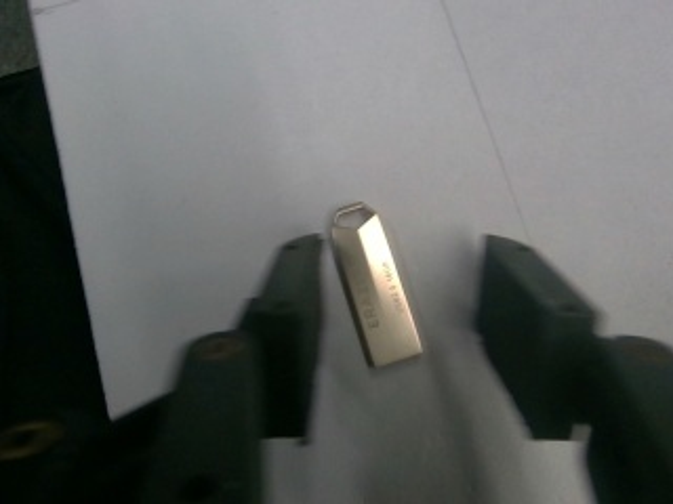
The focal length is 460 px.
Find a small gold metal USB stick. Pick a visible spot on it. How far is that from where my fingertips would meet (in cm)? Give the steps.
Where the fingertips would meet: at (397, 278), depth: about 11.2 cm
Small gold metal USB stick: at (375, 286), depth: about 10.9 cm
Ahead = object depth - fingertip depth = 10.9 - 11.2 = -0.3 cm
Right of the fingertips: about -0.5 cm
Down from the fingertips: about 0.2 cm
Total distance = sqrt(ahead^2 + right^2 + down^2) = sqrt((-0.3)^2 + (-0.5)^2 + 0.2^2) = 0.6 cm
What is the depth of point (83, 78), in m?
0.120
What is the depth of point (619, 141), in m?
0.116
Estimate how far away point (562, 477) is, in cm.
10.5
